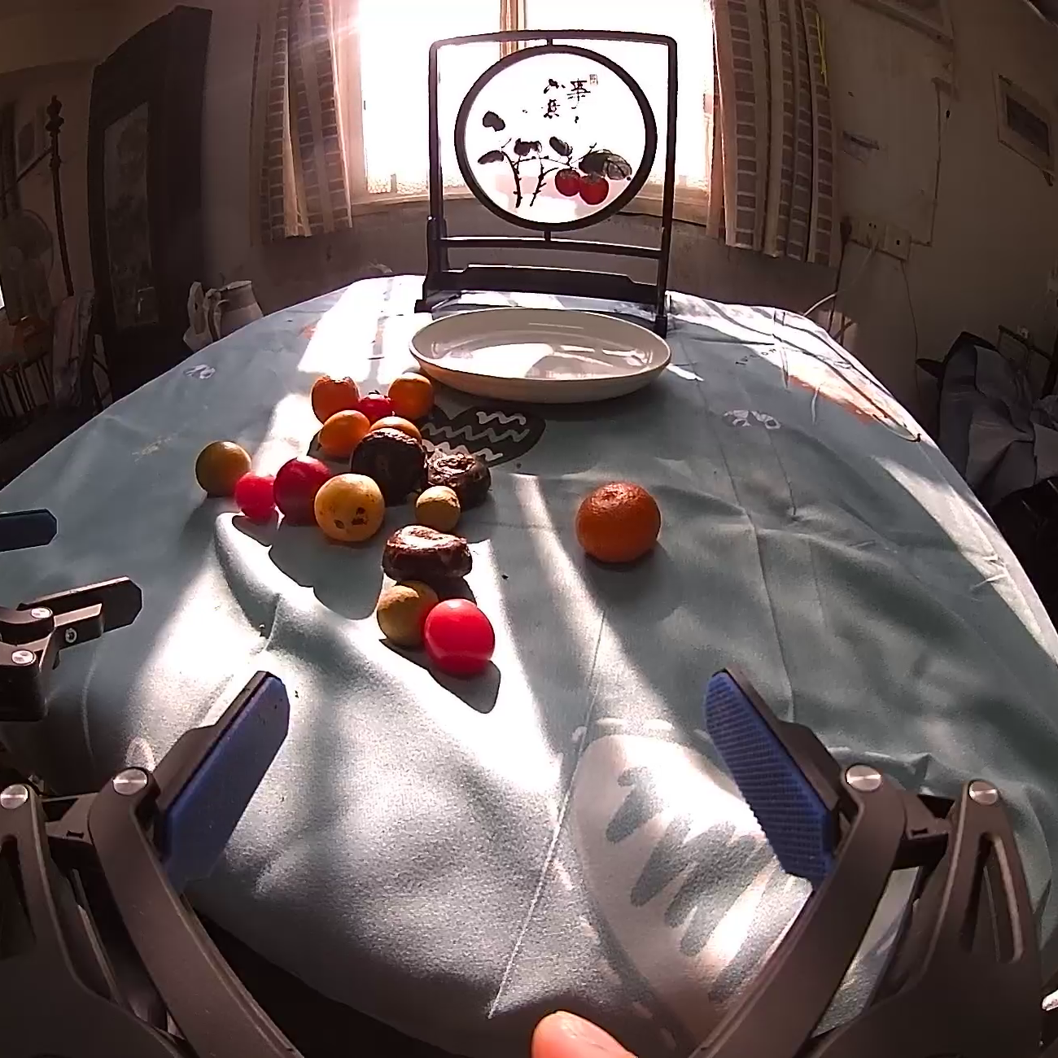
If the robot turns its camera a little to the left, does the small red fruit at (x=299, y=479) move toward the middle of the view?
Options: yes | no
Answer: yes
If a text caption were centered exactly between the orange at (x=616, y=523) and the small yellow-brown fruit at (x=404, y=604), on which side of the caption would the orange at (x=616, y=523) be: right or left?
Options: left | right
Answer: right
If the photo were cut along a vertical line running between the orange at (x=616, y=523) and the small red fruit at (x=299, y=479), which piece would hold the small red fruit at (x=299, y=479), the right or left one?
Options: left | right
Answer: left
